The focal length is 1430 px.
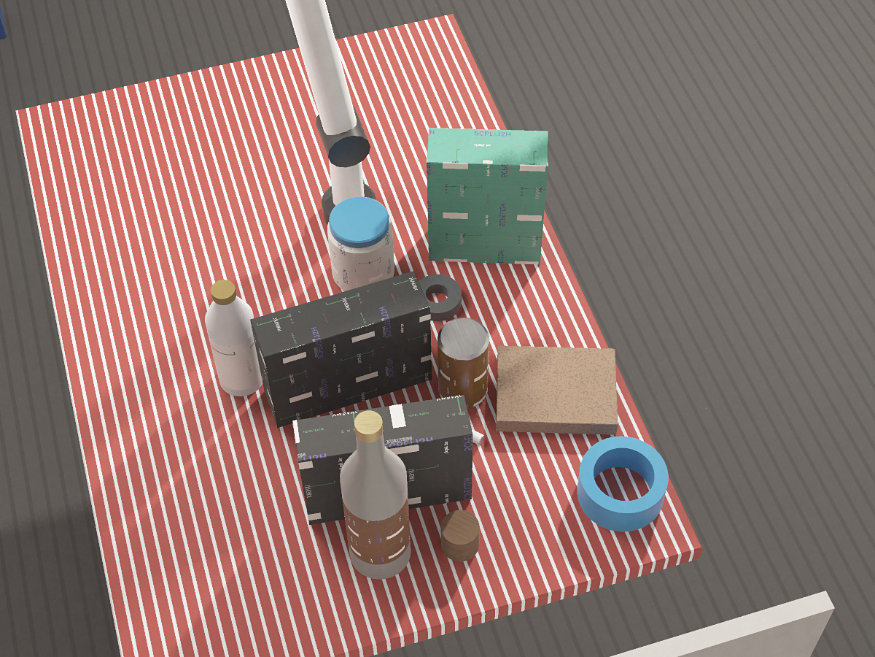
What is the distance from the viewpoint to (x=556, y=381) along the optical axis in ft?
6.198

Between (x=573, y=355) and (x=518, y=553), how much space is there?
0.293 metres

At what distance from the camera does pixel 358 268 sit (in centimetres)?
195.1

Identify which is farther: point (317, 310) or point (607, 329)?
point (607, 329)

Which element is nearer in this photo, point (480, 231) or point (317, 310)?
point (317, 310)

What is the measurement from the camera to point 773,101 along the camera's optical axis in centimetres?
325.4

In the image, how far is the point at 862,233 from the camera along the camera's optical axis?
3.024m

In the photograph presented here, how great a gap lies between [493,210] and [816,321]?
3.875ft

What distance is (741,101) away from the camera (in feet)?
10.674

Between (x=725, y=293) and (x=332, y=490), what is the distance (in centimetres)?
142.4

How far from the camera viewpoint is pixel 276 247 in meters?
2.059

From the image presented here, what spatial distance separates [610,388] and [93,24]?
2.033m

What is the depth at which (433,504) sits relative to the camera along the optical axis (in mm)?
1809

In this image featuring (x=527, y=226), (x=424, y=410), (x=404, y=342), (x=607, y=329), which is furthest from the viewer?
(x=607, y=329)

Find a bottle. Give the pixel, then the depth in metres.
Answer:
(232, 341), 1.809 metres

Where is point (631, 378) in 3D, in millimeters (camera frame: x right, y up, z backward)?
(382, -98, -2816)

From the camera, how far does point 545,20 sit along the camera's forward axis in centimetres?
341.8

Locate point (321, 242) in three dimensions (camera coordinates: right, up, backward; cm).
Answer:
(-16.8, 12.4, -206.4)
